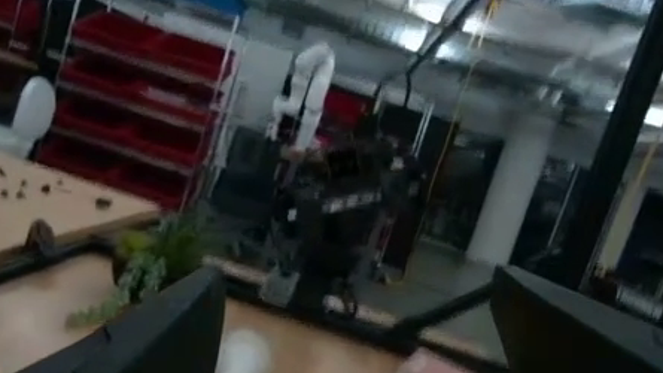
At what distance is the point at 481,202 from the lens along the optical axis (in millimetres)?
4651

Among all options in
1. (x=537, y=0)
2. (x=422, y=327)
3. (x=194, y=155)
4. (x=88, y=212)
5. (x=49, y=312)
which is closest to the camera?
(x=49, y=312)

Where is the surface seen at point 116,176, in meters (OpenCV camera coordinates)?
(-1.439, -0.065, 3.178)

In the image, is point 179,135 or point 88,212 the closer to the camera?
point 88,212

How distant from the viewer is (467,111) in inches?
181.38

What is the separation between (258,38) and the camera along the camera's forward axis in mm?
4140

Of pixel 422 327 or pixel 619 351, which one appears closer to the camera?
pixel 619 351

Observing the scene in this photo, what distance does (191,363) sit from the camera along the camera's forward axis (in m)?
0.083

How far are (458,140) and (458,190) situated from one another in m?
0.467

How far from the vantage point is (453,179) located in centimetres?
465.5

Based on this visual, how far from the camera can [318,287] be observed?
767 mm

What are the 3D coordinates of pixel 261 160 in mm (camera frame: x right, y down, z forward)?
(-483, -177, 3312)

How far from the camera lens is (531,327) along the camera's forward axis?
0.090 m

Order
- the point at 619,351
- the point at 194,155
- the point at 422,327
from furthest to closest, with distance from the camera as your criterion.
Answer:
the point at 194,155
the point at 422,327
the point at 619,351

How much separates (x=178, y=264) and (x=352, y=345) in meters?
0.294

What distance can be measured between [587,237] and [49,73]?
11.883 ft

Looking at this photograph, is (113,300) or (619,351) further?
(113,300)

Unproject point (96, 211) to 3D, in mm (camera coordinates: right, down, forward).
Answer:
(-484, 50, 969)

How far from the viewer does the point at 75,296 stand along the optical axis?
60.0 centimetres

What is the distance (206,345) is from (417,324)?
2.447 feet

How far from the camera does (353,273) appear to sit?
0.780 m

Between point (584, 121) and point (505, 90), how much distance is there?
796 mm

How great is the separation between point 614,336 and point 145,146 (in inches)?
135.11
